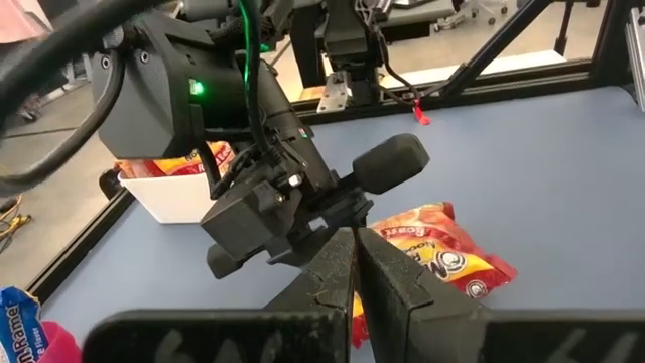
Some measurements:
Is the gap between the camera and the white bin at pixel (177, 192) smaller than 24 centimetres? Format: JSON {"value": false}
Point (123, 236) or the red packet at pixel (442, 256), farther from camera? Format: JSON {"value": "point (123, 236)"}
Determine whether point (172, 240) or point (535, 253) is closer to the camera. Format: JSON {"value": "point (535, 253)"}
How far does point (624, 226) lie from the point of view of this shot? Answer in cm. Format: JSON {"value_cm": 29.2}
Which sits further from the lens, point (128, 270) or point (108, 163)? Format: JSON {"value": "point (108, 163)"}
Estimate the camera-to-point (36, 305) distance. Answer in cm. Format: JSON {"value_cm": 24.8}
